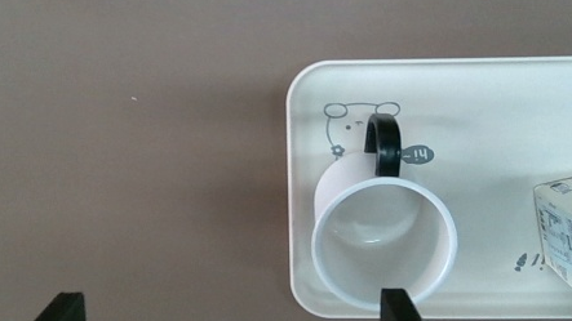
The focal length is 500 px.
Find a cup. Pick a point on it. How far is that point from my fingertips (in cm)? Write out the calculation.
Where the fingertips would meet: at (236, 301), depth ≈ 16.4 cm
Cup: at (385, 232), depth ≈ 41.4 cm
Forward = object depth - fingertip depth = 41.4 - 16.4 = 25.0 cm
Right of the fingertips ≈ 10.8 cm
Down from the fingertips ≈ 3.7 cm
Distance = √(forward² + right² + down²) = √(25.0² + 10.8² + 3.7²) = 27.5 cm
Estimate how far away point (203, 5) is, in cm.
38.8
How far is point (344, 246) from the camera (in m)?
0.404
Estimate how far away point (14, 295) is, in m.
0.446
